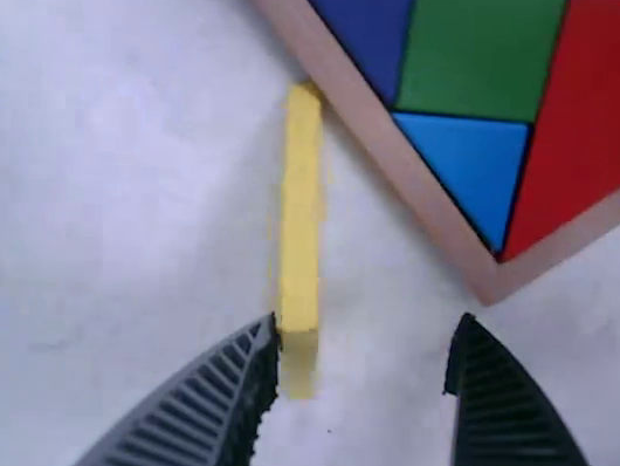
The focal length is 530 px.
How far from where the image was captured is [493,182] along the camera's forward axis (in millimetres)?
143

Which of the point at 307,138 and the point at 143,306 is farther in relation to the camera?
the point at 143,306

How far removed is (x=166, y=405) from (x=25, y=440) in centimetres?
12.1

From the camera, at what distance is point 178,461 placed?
85mm

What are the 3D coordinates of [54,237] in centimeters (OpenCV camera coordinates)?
(-7.8, 0.1, 16.2)

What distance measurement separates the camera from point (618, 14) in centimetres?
12.9

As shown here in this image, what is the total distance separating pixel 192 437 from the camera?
0.090 m

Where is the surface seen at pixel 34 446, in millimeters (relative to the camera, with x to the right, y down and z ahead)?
(-96, 74, 183)

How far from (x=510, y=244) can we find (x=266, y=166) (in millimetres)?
72

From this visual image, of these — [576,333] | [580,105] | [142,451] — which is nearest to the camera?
[142,451]

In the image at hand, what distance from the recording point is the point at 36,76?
0.150 metres

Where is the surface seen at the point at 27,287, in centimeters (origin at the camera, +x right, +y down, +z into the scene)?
(-8.9, 1.7, 16.7)

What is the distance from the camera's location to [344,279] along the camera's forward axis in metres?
0.160

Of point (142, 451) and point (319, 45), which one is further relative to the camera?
point (319, 45)

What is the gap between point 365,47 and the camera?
137mm

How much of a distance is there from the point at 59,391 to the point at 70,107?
9.4 centimetres

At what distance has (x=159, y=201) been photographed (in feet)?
0.517

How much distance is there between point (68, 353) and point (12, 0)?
106mm

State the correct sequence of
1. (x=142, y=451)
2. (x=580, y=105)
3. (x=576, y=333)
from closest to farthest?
1. (x=142, y=451)
2. (x=580, y=105)
3. (x=576, y=333)

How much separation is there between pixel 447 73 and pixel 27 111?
0.118 m

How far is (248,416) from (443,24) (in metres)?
0.104

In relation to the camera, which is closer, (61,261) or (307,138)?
(307,138)

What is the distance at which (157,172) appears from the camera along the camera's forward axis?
15.5 centimetres
